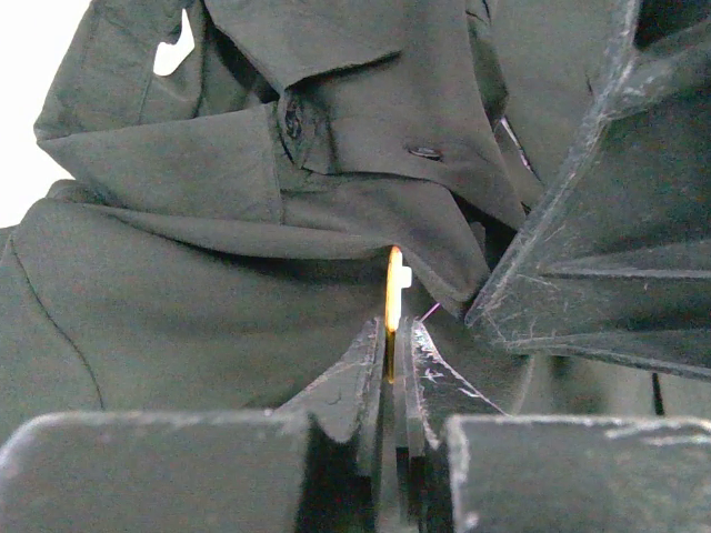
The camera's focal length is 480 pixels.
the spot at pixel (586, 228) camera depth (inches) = 4
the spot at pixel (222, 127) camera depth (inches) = 9
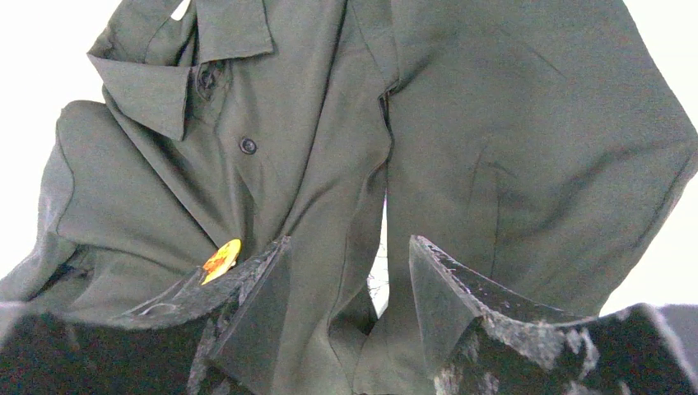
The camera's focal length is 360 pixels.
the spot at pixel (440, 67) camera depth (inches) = 10
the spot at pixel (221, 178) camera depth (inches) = 11
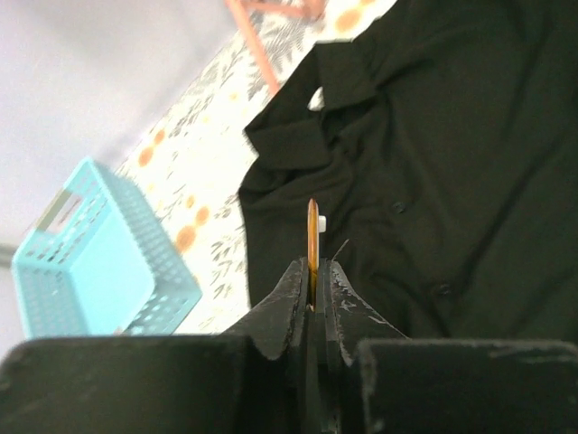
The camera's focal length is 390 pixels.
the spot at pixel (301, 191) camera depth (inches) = 17
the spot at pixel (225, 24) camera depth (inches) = 25
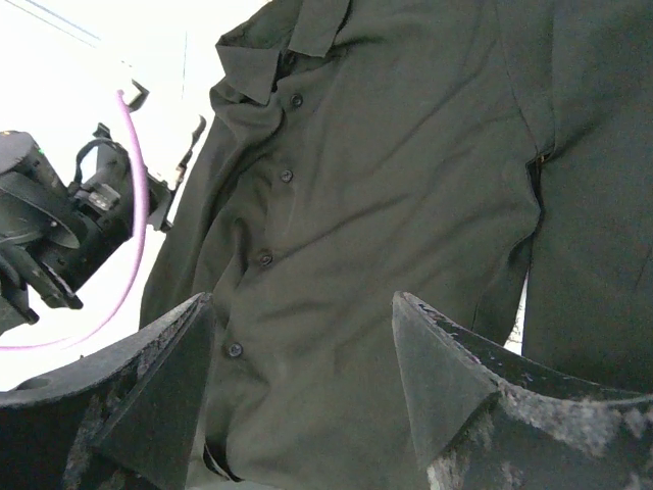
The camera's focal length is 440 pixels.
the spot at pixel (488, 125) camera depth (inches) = 12
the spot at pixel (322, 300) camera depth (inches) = 15
